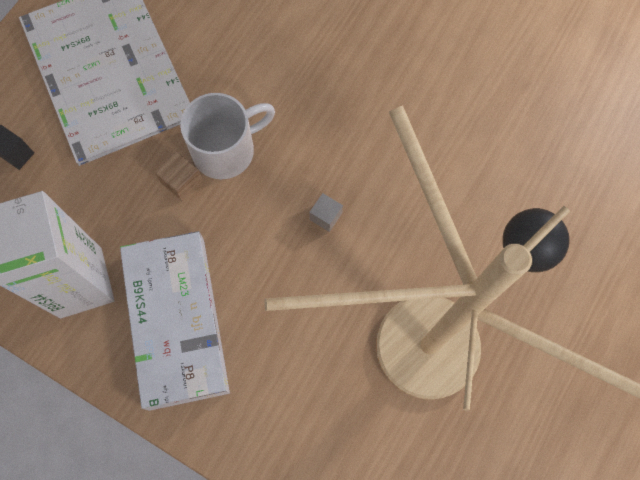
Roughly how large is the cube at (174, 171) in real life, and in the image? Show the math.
Actual span: about 4.7 cm
Endpoints: (165, 162), (193, 189)
Span in pixels = sqrt((193 - 165)^2 + (189 - 162)^2) = 39 px
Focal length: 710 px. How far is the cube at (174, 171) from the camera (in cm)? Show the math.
Depth = focal length * actual span / span in pixels = 710 * 4.7 / 39 = 85.6 cm
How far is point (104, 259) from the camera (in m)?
0.855
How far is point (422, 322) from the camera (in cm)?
82.0
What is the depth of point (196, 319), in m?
0.794
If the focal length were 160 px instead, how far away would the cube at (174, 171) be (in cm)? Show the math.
Depth = focal length * actual span / span in pixels = 160 * 4.7 / 39 = 19.3 cm
